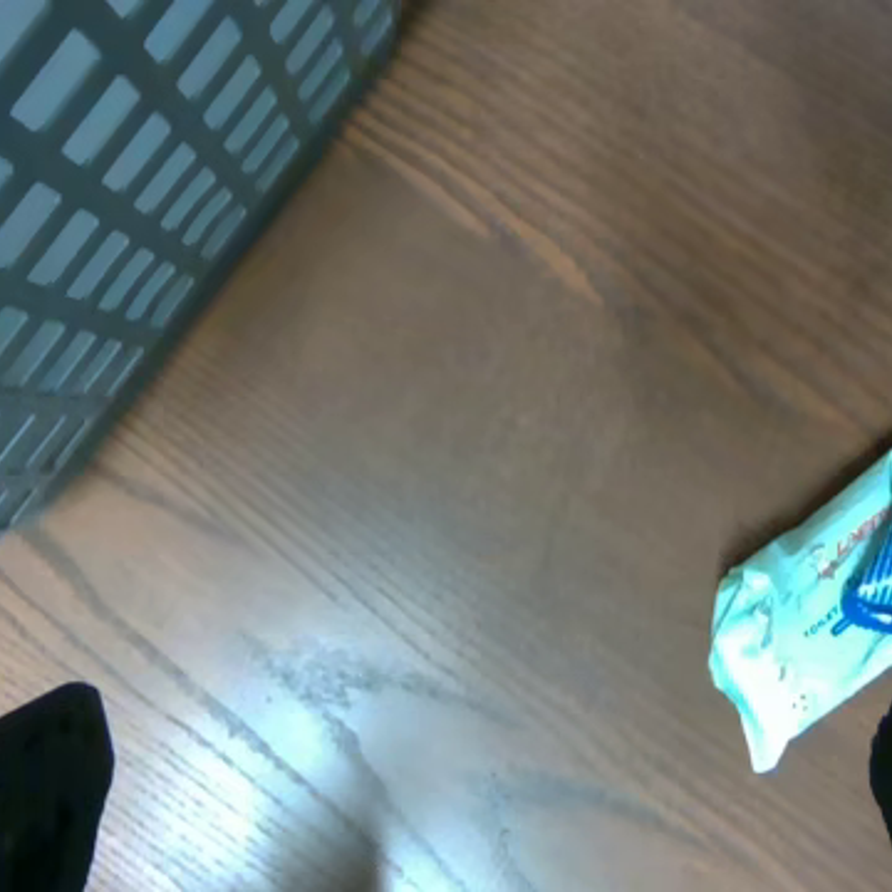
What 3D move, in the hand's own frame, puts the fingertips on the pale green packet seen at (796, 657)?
126 millimetres to the right, 148 millimetres down and 185 millimetres forward
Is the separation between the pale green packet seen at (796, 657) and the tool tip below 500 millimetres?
yes
